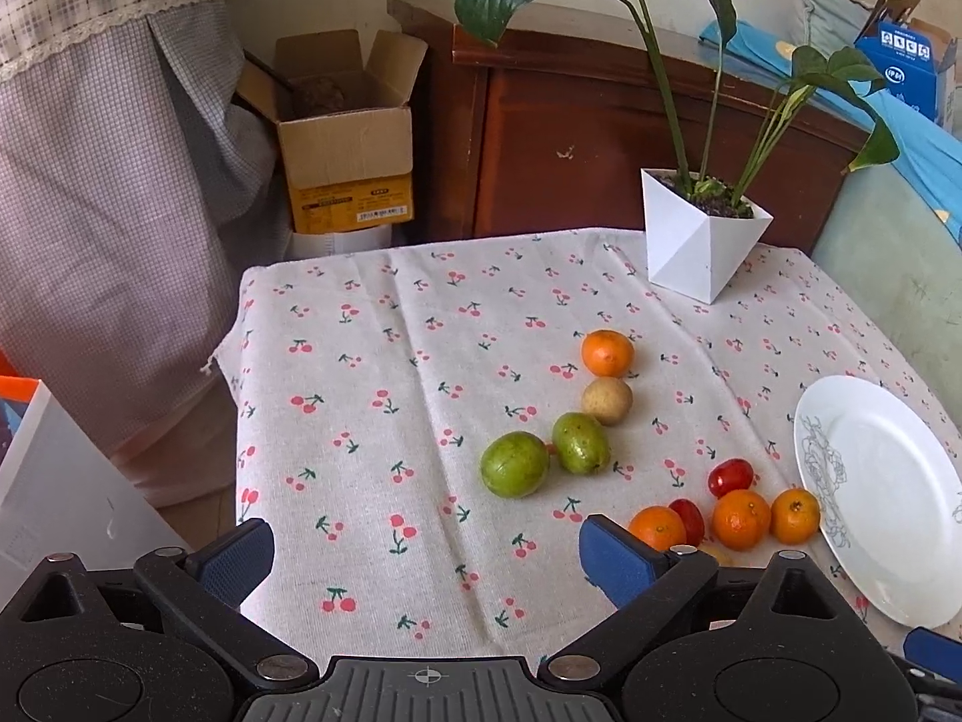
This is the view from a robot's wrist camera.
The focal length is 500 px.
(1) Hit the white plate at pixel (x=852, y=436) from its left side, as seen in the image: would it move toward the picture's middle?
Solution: no
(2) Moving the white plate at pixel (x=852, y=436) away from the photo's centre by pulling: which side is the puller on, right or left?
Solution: right
